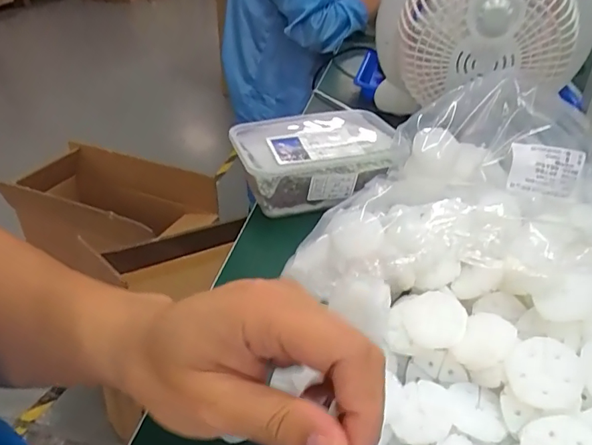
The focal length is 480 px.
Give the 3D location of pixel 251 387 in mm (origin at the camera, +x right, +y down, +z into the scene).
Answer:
(-19, 72, 211)

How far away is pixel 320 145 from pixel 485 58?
240mm

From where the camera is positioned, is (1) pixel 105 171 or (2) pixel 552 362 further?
(1) pixel 105 171

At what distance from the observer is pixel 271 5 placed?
1.293 meters

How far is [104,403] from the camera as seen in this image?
1064 mm

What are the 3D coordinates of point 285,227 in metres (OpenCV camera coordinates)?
(-0.010, 0.005, 0.500)

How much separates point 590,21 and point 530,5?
3.20 inches

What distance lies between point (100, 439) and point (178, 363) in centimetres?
97.7

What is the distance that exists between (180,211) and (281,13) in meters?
0.590

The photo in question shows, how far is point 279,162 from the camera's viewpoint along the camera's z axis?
47.7 cm

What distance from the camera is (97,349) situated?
25.1 cm

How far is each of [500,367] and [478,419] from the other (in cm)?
3.4

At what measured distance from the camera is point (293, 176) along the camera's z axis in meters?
0.482

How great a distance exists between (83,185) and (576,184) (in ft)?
4.654

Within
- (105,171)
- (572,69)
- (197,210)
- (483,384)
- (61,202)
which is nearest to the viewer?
(483,384)

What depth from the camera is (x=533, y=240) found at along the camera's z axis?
29.9 centimetres

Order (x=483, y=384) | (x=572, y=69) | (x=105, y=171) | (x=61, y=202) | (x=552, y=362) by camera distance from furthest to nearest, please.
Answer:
1. (x=105, y=171)
2. (x=61, y=202)
3. (x=572, y=69)
4. (x=483, y=384)
5. (x=552, y=362)

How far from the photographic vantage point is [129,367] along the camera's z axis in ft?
0.767

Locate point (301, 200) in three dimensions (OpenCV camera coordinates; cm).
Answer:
(0.6, -2.3, 49.9)

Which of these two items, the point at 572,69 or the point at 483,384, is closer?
the point at 483,384

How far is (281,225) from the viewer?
49.9 cm

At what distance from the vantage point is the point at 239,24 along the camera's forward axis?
1.375m
